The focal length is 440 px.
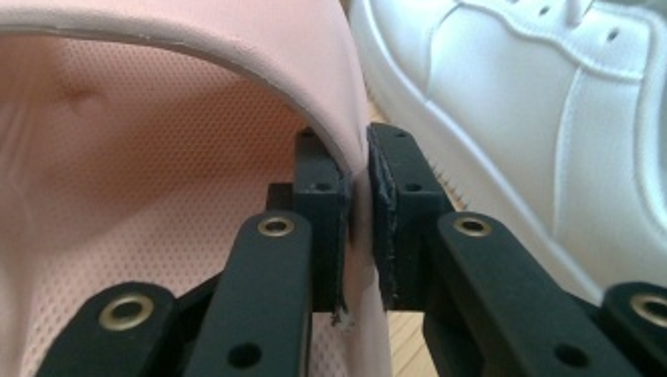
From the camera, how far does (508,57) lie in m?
0.174

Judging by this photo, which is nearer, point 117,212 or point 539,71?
point 117,212

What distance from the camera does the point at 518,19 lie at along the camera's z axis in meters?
0.174

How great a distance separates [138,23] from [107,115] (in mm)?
72

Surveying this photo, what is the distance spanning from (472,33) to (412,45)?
31 millimetres

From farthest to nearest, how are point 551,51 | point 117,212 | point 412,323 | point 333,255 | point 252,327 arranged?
point 412,323 > point 551,51 > point 117,212 > point 333,255 > point 252,327

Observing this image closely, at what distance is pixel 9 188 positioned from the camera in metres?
0.103

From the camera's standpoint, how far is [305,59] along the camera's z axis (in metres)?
0.086

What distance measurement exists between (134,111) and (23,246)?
5.0 cm

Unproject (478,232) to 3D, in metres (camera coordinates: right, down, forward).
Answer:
(0.024, 0.007, 0.075)

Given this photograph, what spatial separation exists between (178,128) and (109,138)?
0.068 feet

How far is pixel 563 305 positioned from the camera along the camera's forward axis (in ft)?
0.192

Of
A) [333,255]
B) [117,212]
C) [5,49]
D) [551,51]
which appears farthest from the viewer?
[551,51]

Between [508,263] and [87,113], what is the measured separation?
121mm

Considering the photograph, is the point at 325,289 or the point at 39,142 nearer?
the point at 325,289

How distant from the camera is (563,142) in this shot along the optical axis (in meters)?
0.155

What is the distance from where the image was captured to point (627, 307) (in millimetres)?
62

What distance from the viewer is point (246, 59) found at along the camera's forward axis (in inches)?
2.93

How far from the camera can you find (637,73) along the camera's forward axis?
138 mm

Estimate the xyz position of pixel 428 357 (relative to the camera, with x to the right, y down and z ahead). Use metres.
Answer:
(0.037, 0.067, 0.177)

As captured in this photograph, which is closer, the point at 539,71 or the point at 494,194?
the point at 539,71

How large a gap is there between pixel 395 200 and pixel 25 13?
2.79 inches

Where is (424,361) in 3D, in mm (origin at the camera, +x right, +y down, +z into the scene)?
(36, 68, 176)
